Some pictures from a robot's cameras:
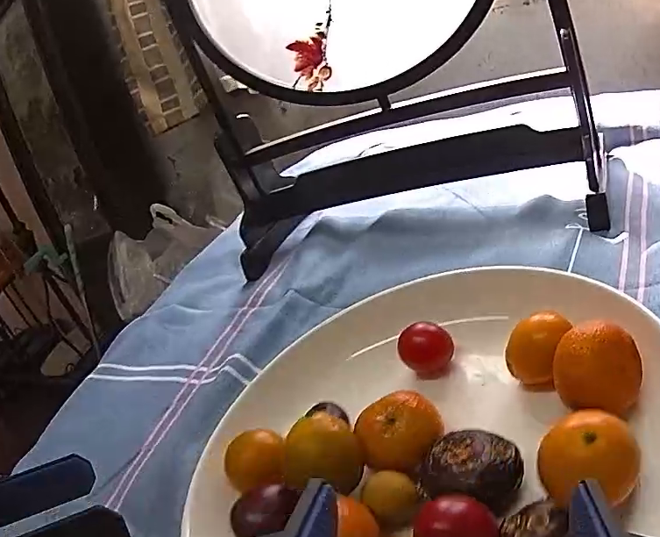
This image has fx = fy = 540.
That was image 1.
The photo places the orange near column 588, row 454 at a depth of 16.7cm.
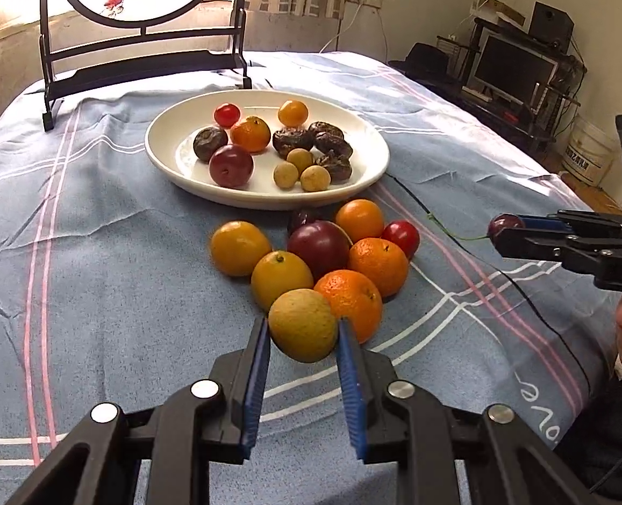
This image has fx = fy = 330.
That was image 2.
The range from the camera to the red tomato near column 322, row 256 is 20.9cm.
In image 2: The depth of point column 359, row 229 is 24.4cm.
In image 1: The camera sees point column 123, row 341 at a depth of 53.3cm.
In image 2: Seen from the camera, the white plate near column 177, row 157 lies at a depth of 30.9cm.
